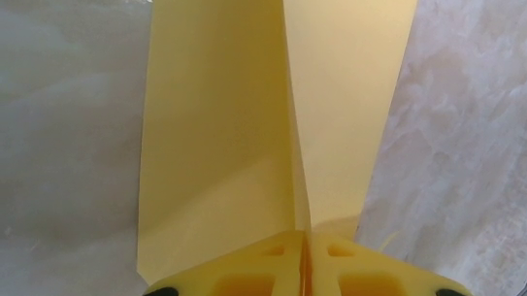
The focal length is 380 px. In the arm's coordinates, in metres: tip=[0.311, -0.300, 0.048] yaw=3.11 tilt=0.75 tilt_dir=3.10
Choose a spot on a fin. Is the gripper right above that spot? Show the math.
Fin: at (330, 49)
Spot straight below the gripper: (236, 189)
Error right in the picture ≈ 0.037 m
Error up in the picture ≈ 0.036 m
Picture right, in the arm's axes = (cos(yaw), sin(yaw)) = (cos(3.11), sin(3.11)) = (-1.000, 0.032)
Picture up, in the arm's axes = (-sin(yaw), cos(yaw)) = (-0.032, -1.000)
Move = error right · picture right + error up · picture up = 0.037 · (-1.000, 0.032) + 0.036 · (-0.032, -1.000) = (-0.038, -0.035) m
New position = tip + move = (0.311, -0.300) + (-0.038, -0.035) = (0.273, -0.335) m
Distance to move = √((-0.038)² + (-0.035)²) = 0.052 m
Lined up (within 0.02 m)? 0.052 ≥ 0.02, so no
